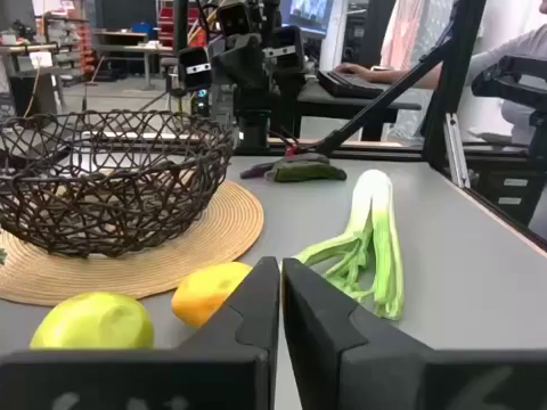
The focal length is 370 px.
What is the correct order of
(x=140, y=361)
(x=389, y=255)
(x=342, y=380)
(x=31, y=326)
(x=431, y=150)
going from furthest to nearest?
(x=431, y=150) > (x=389, y=255) > (x=31, y=326) > (x=342, y=380) > (x=140, y=361)

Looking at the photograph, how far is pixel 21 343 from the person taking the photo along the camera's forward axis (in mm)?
236

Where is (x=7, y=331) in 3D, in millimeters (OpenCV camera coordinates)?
(-186, 89, 242)

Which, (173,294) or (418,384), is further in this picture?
(173,294)

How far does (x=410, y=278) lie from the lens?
330 millimetres

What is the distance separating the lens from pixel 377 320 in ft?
0.225

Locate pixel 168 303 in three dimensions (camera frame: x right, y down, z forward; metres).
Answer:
(-0.082, 0.077, 0.281)

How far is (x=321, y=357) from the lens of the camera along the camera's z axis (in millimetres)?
68

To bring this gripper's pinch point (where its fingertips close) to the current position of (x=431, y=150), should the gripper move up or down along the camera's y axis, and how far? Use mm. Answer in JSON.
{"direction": "up", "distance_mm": 117}

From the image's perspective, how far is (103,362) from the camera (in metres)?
0.033

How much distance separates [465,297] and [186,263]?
236mm

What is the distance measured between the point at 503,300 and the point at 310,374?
30.4cm

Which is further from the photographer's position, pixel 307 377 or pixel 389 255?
pixel 389 255

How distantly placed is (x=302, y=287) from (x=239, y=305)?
0.018 m

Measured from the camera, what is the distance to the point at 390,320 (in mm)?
286

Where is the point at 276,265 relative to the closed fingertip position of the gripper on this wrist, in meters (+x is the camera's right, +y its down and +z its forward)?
(-0.002, -0.004, -0.011)

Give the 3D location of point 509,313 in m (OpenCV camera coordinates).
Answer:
(0.186, 0.086, 0.302)

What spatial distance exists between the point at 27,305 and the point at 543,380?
0.315 m

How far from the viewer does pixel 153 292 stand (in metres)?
0.289

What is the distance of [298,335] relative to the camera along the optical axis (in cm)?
8.4

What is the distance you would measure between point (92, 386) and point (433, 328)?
0.292m

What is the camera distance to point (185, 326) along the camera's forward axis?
262 millimetres

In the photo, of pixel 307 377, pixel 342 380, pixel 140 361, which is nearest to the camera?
pixel 140 361

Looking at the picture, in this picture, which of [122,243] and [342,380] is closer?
[342,380]

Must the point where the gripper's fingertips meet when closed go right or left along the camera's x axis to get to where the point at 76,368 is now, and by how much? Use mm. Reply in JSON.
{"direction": "left", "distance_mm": 21}

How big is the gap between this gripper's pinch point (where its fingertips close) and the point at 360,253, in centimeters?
25.6

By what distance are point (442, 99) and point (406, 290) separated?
49.3 centimetres
